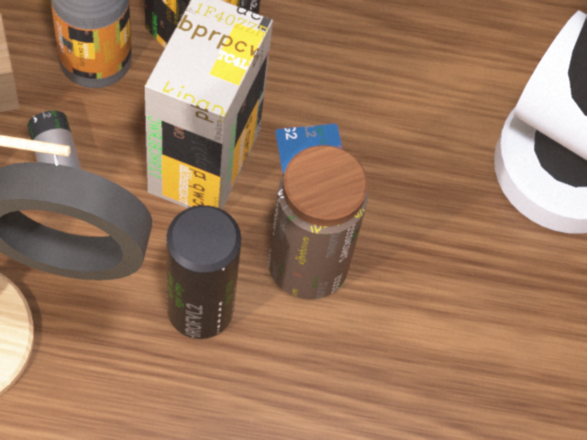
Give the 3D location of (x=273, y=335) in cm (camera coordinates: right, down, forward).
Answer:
(-1.6, 9.1, 108.0)

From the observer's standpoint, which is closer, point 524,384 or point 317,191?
point 317,191

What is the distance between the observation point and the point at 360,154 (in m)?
1.160

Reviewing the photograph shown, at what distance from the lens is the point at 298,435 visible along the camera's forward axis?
3.427 ft

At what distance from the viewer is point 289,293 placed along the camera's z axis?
3.574ft

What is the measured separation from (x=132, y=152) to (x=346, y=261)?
21.6 centimetres

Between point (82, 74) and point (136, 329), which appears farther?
point (82, 74)

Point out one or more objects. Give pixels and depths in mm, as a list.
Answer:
- can [202,270]: 957 mm

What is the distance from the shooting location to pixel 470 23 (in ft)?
4.037

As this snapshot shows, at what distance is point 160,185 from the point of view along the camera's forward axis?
43.59 inches

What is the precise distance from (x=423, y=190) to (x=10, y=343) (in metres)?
0.362

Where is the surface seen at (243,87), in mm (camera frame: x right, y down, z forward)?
(-37, -97, 1004)

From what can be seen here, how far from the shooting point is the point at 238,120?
1039mm

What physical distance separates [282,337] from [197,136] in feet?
0.589

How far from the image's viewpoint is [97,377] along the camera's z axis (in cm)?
105.3

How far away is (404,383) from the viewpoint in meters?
1.071

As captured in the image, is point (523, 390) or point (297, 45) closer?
point (523, 390)

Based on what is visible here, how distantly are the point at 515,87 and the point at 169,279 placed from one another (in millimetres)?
383
